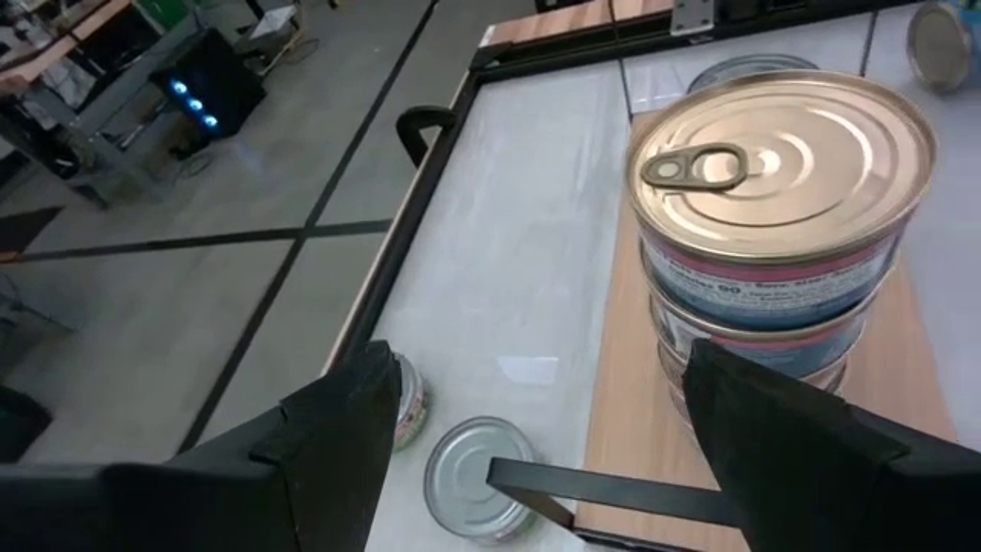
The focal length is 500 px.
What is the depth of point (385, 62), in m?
3.321
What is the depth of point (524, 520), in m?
0.355
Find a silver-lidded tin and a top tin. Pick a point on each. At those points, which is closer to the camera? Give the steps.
Silver-lidded tin: at (414, 400), depth ~ 43.6 cm
Top tin: at (782, 163), depth ~ 15.5 cm
Depths: 15.5 < 43.6
Closer to the camera: top tin
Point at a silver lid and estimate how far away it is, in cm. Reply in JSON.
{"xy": [475, 512], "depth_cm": 35.5}
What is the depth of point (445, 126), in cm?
72.9
